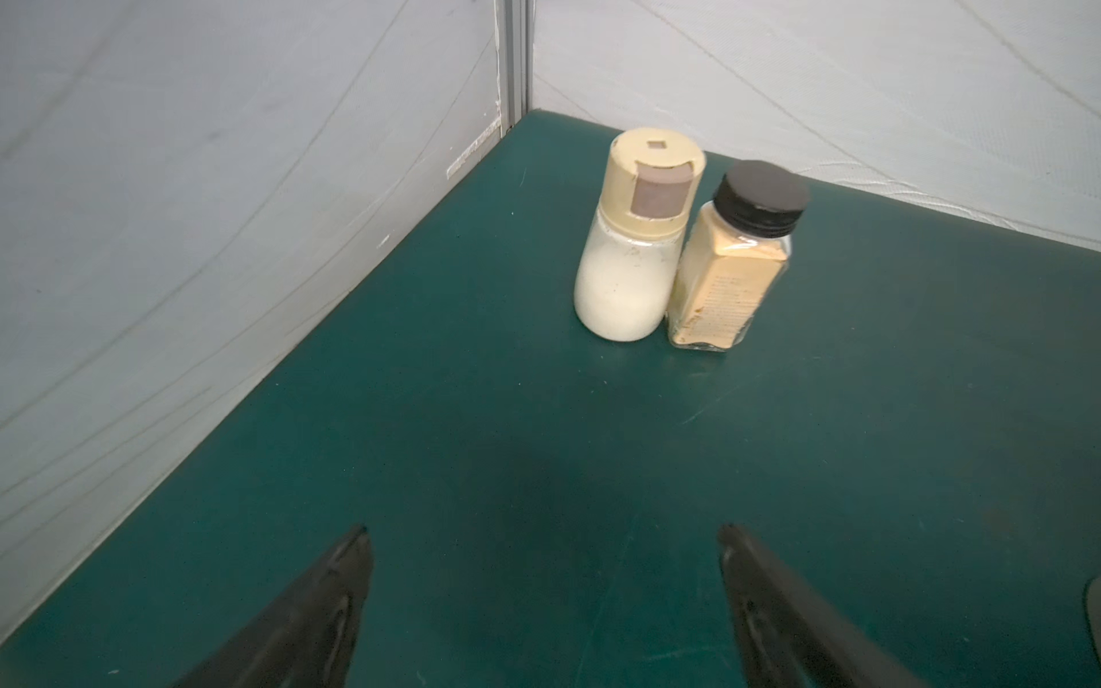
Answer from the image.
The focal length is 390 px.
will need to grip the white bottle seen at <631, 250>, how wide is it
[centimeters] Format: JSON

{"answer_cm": 5.2}

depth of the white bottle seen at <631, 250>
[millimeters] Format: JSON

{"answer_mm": 212}

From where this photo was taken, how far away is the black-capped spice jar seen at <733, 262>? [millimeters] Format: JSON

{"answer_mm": 202}

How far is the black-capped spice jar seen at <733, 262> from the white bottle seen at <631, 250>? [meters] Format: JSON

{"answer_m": 0.053}

